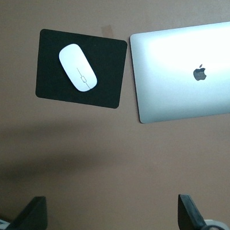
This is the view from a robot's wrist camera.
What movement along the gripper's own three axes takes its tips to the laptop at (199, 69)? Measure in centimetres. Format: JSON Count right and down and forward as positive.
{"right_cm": 17.9, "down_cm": -13.9, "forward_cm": 37.2}

